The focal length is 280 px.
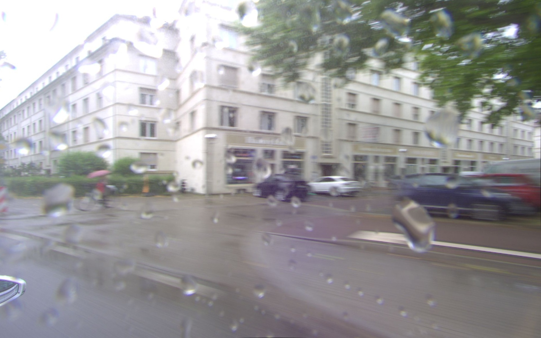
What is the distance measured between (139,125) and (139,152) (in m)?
2.51

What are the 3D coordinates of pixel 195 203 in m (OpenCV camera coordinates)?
(-4.12, 1.55, 15.08)

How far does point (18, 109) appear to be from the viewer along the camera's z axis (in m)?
50.2

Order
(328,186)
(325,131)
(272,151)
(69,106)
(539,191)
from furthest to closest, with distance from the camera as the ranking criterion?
1. (69,106)
2. (325,131)
3. (272,151)
4. (328,186)
5. (539,191)

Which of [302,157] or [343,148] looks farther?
[343,148]

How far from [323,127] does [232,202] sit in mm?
16978

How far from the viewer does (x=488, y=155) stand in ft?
148

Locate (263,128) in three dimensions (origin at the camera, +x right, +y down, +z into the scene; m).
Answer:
(-0.62, -3.73, 23.65)

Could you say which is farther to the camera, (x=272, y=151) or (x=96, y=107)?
(x=96, y=107)

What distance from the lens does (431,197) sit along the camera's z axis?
367 inches

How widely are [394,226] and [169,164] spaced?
80.2 ft

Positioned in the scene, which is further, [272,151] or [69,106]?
[69,106]

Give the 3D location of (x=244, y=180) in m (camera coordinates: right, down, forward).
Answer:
(-2.12, 0.52, 22.40)

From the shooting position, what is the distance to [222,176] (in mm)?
21081

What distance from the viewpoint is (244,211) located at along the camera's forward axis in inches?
441

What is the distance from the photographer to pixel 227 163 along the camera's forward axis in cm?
2161

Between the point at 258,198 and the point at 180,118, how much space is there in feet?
44.6

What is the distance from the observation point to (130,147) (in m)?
25.9

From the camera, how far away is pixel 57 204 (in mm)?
13921

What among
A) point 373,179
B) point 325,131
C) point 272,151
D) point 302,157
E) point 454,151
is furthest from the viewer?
point 454,151

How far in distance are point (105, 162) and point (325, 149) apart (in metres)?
20.2

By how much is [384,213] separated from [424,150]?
28915mm

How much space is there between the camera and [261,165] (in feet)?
75.0
